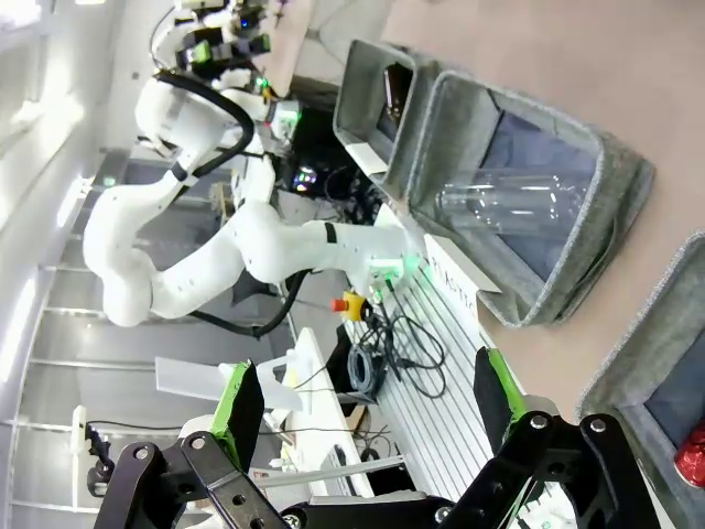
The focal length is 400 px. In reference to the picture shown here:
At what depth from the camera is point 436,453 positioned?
812 mm

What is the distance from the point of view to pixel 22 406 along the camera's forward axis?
2.201m

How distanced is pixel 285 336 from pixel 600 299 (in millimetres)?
3634

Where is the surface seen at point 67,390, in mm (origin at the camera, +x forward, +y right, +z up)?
(2516, -2256, -932)

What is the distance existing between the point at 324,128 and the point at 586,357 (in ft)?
5.711

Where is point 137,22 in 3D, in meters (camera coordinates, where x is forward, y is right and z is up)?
(3.896, -2.760, 3.196)

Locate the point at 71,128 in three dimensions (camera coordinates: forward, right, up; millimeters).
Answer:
(3343, -3009, 1540)

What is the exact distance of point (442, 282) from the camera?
56.0cm

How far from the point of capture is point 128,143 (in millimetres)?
4950

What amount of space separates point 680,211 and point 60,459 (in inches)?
132.85

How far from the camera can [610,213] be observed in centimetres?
32.6

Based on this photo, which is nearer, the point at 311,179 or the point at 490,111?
the point at 490,111

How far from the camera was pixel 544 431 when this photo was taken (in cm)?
9.1

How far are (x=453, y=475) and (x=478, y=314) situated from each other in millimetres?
439

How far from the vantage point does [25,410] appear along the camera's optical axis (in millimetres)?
2199

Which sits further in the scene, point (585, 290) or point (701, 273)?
point (585, 290)

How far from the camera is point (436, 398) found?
2.734 feet

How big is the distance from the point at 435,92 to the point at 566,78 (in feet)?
0.581

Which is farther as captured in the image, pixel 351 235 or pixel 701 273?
pixel 351 235

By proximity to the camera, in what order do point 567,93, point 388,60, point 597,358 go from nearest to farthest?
point 597,358
point 567,93
point 388,60

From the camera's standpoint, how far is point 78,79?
127.57 inches

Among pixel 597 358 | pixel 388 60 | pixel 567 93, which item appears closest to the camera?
pixel 597 358

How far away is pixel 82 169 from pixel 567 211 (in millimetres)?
5044
